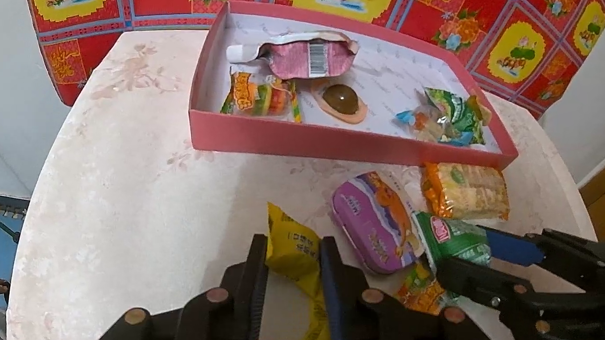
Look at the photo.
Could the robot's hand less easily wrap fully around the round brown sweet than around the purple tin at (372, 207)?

No.

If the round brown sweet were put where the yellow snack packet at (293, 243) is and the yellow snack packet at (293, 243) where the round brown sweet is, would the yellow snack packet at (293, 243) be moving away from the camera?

Yes.

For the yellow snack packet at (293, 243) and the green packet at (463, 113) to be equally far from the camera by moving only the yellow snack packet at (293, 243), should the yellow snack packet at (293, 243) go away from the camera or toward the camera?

Away from the camera.

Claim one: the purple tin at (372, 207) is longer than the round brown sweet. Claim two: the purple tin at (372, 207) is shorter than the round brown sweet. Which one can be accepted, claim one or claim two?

Claim one.

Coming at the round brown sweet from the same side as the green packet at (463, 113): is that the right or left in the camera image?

Right.

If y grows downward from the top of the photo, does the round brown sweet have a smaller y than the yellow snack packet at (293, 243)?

Yes.

